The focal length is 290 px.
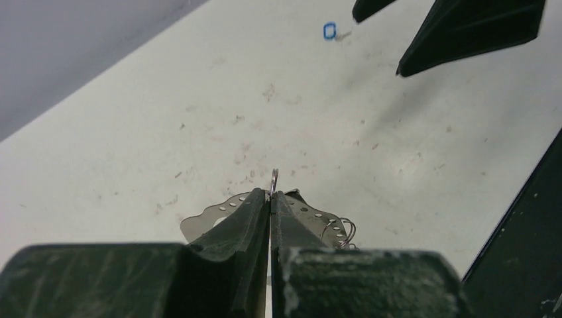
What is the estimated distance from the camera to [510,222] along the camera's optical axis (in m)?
0.298

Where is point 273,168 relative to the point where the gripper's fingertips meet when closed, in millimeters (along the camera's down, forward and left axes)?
(-9, 240, 3)

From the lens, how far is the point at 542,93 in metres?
0.373

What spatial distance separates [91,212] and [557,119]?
24.72 inches

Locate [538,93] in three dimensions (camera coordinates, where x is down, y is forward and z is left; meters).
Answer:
(-0.092, 0.374, -0.342)

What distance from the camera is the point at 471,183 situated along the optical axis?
1.075ft

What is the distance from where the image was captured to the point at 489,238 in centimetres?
29.6

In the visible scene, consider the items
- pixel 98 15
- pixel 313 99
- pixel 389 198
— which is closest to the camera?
pixel 389 198

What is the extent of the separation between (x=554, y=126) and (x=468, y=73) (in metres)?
0.123

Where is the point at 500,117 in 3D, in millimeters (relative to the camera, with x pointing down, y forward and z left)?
(-58, 365, -285)

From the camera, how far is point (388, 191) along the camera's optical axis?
34.1cm

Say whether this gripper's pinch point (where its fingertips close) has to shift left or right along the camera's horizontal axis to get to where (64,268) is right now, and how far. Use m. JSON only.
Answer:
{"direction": "left", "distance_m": 0.019}

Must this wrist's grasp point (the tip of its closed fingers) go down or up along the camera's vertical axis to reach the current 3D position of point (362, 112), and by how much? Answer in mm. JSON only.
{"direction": "up", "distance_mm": 88}

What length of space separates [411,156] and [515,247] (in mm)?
140

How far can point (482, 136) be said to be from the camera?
1.167 feet

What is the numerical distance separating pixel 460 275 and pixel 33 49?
2.479 ft

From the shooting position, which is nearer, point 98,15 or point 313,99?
point 313,99

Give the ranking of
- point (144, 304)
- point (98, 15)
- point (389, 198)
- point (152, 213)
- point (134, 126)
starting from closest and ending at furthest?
point (144, 304) → point (389, 198) → point (152, 213) → point (134, 126) → point (98, 15)

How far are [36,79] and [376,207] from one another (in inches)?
26.22

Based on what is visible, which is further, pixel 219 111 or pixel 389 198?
pixel 219 111

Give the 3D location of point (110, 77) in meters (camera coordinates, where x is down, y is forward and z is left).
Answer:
(-0.174, 0.580, 0.345)

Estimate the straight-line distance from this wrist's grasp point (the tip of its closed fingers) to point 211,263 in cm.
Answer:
10.8

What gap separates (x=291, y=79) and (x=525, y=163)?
33.5 centimetres

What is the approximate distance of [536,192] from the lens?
309mm

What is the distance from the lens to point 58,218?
0.412 m

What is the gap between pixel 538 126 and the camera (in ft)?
1.144
